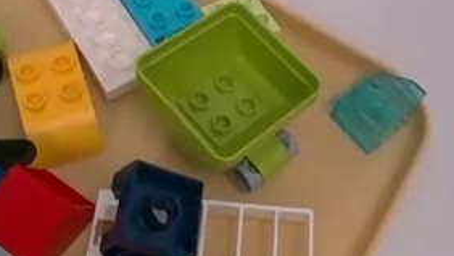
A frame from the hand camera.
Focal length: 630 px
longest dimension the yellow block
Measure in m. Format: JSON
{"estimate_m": 0.055}
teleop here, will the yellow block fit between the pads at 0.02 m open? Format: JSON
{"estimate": false}
